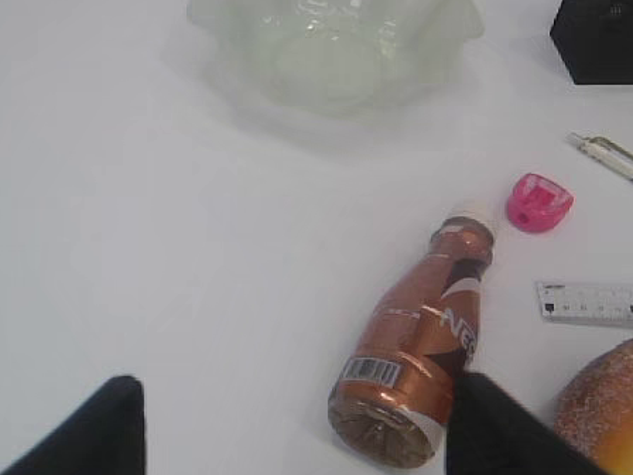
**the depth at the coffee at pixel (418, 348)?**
It's 34.1 cm away.

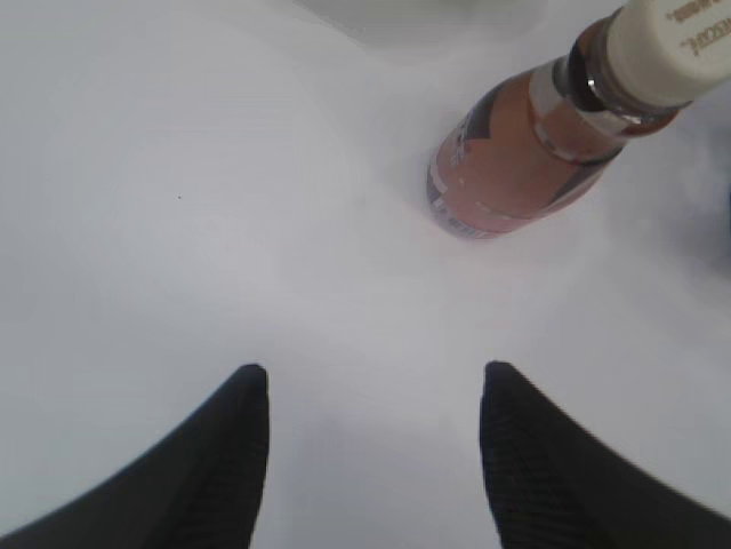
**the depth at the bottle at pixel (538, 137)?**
It's 18.8 cm away.

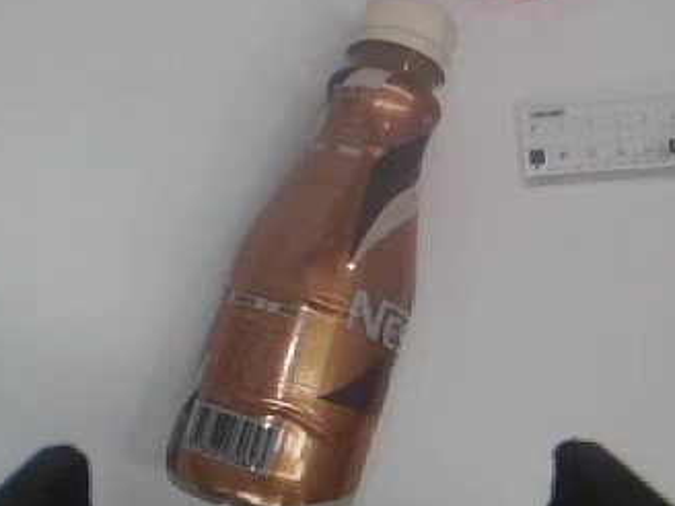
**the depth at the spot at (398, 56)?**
It's 31.1 cm away.

